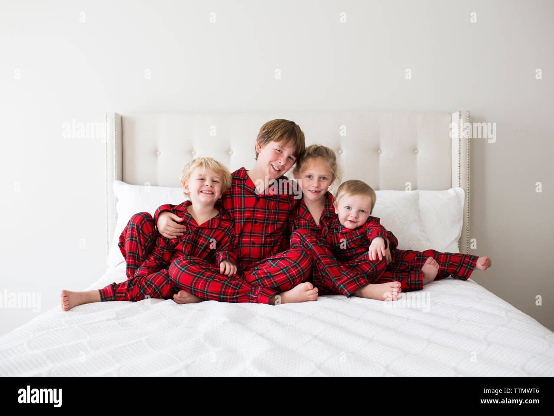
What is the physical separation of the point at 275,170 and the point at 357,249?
0.47 meters

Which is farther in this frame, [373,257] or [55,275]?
[55,275]

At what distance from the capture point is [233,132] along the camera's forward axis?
6.57 ft

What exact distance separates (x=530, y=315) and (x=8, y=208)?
10.2ft

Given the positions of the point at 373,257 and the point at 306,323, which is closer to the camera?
the point at 306,323

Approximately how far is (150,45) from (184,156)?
2.21ft

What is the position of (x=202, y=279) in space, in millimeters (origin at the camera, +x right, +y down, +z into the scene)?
(-253, 242, 1242)

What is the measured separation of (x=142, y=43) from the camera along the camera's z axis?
2070 mm

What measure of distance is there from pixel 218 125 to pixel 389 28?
1.11 meters

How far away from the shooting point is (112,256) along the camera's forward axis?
5.66ft

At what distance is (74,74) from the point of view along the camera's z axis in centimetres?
209

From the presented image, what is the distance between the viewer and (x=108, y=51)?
2078 millimetres

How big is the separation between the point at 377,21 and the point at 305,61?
1.50ft

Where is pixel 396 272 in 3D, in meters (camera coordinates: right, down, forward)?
(0.48, 0.26, 1.47)

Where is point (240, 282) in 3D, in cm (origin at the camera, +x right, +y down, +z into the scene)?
(-13, 26, 127)

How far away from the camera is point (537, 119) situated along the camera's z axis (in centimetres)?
206

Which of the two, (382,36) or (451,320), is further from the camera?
(382,36)

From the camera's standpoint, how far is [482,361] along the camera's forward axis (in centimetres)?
78

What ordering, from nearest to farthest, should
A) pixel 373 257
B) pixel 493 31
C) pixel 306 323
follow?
1. pixel 306 323
2. pixel 373 257
3. pixel 493 31

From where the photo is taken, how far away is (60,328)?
3.13 feet

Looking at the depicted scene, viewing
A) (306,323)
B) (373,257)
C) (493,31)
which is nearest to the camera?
(306,323)

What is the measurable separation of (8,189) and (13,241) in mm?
303

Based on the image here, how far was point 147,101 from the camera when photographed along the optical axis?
209cm
